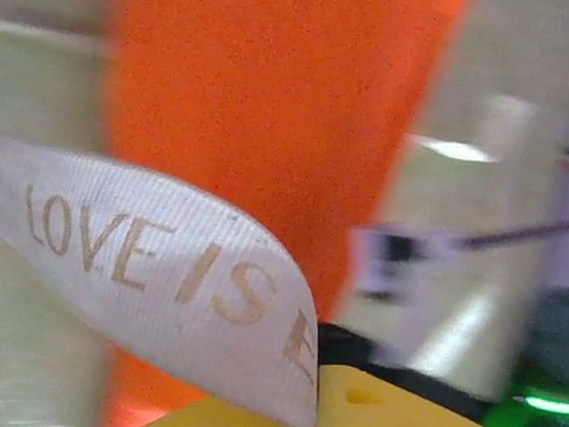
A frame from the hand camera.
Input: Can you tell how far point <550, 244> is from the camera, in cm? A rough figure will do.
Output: The camera sees point <550, 244> at a depth of 77 cm.
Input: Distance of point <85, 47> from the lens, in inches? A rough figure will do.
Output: Looking through the camera, point <85, 47> is about 12 in away.
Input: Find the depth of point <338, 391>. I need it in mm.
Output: The camera is separated from point <338, 391> by 81 mm.
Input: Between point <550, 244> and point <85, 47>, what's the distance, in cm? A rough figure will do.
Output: Point <550, 244> and point <85, 47> sit about 67 cm from each other.
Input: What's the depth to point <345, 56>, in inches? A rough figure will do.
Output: Point <345, 56> lies at roughly 15 in from the camera.
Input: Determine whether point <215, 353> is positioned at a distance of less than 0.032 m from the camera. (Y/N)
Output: N
